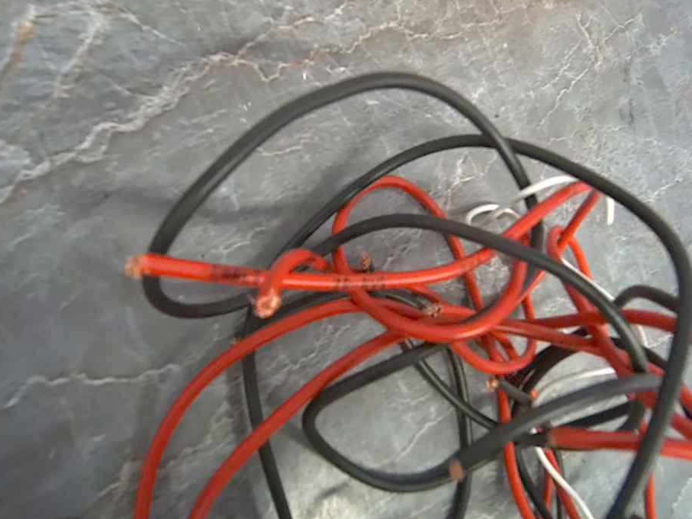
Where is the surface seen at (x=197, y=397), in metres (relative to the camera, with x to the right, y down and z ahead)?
(-0.036, 0.031, 0.124)

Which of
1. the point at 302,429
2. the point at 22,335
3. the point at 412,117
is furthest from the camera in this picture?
the point at 412,117

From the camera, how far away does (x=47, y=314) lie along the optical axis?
0.360 ft

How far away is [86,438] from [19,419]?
0.014m

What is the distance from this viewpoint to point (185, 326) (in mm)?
124

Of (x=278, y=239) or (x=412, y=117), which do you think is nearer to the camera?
(x=278, y=239)

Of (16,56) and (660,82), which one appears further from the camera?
(660,82)

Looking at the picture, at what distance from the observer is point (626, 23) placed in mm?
236

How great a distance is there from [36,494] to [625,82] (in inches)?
10.05

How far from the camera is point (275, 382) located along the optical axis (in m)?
0.134

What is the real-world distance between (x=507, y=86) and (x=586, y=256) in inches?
2.73

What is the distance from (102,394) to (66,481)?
0.058 ft

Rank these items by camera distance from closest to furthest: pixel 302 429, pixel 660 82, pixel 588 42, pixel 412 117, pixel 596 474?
1. pixel 302 429
2. pixel 412 117
3. pixel 596 474
4. pixel 588 42
5. pixel 660 82

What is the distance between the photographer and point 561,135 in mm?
204

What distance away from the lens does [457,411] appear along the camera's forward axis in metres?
0.163

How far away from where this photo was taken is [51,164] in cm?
11.3

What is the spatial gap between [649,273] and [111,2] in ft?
0.732

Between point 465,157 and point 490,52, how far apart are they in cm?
4.1

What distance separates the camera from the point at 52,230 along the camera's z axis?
0.366ft

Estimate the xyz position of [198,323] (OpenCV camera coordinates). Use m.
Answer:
(-0.036, 0.015, 0.126)

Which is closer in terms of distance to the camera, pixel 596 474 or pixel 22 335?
pixel 22 335

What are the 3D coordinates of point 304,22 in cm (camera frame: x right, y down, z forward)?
(-1.2, -6.5, 15.0)

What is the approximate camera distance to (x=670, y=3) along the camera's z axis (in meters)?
0.258
